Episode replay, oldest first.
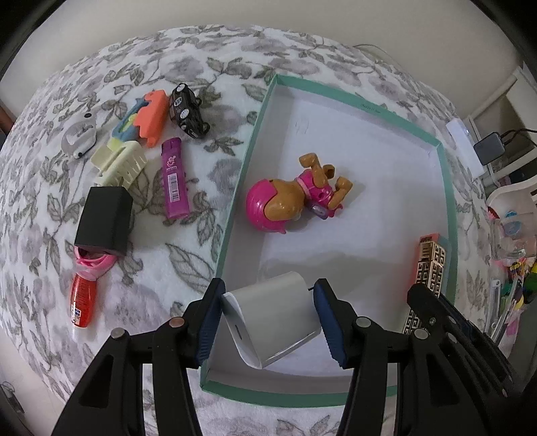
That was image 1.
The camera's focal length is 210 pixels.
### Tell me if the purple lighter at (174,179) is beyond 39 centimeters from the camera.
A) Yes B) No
B

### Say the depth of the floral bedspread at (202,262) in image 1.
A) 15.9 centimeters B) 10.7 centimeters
A

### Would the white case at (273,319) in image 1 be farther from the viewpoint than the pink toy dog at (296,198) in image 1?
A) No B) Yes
A

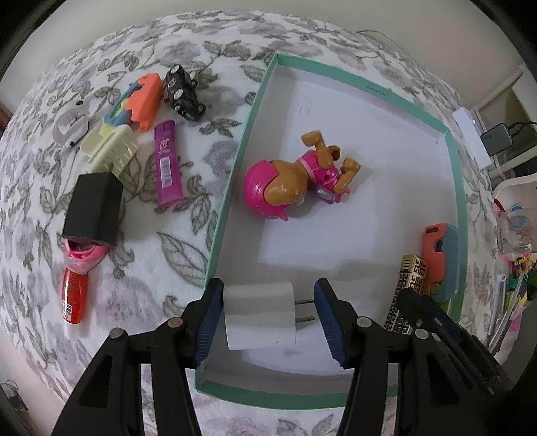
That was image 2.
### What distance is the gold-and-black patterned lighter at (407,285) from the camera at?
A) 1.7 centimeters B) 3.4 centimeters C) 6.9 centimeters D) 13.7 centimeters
D

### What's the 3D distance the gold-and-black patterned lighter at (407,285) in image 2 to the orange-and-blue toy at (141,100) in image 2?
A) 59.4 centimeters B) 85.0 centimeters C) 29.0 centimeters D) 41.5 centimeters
C

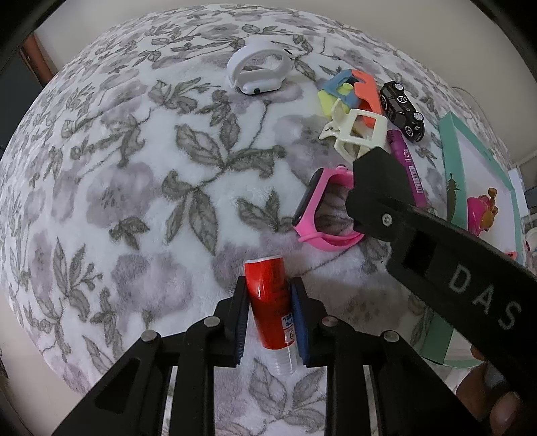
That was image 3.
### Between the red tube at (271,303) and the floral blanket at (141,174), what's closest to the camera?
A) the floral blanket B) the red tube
B

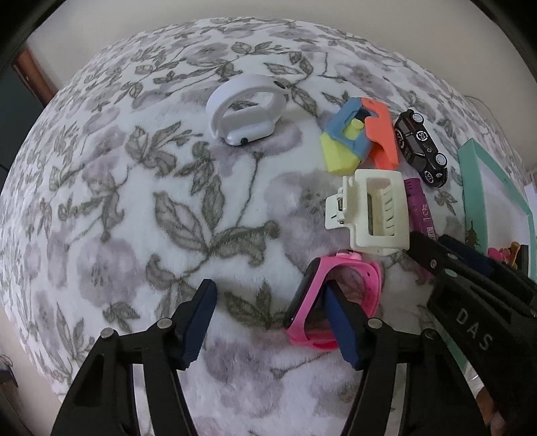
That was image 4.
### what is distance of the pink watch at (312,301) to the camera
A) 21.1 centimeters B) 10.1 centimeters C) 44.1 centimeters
B

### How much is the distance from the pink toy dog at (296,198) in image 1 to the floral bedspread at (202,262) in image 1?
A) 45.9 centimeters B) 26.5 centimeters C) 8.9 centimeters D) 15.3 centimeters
C

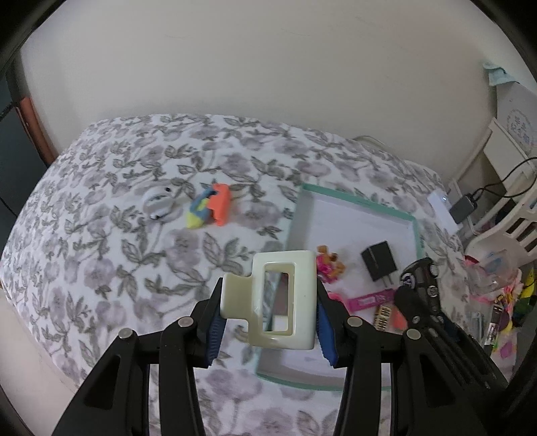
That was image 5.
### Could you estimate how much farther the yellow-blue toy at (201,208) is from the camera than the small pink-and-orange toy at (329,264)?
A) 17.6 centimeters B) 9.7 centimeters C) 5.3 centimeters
C

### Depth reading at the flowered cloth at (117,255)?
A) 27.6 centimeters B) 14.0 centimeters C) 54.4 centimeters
A

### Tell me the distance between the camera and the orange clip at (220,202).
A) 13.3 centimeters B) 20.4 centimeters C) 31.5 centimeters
C

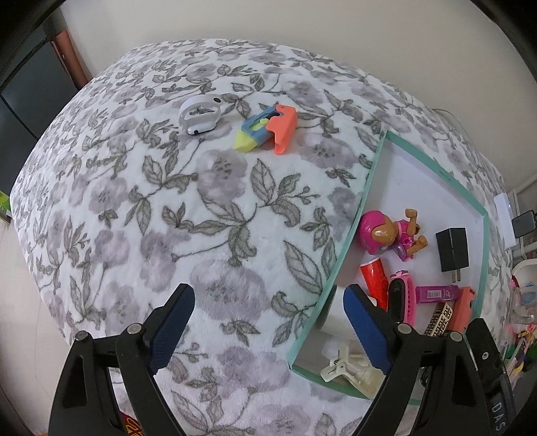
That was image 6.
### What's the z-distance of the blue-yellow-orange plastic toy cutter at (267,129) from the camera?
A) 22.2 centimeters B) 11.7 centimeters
A

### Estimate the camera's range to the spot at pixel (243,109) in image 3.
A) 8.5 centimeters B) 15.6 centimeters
B

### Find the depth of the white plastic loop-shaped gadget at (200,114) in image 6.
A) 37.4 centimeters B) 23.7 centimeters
B

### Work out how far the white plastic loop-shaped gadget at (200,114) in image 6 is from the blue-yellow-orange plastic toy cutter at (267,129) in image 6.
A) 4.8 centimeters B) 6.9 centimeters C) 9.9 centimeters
C

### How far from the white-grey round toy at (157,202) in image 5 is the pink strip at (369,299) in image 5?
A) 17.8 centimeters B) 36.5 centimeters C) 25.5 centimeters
B

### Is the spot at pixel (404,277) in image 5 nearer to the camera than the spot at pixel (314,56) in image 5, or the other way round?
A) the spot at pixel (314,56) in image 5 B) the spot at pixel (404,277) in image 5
B

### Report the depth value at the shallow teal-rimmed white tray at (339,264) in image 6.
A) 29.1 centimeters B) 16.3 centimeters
B

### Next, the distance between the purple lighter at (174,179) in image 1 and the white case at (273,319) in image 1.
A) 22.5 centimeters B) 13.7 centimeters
B

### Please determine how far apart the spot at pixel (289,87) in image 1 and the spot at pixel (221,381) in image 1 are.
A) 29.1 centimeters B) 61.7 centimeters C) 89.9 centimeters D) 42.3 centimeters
A

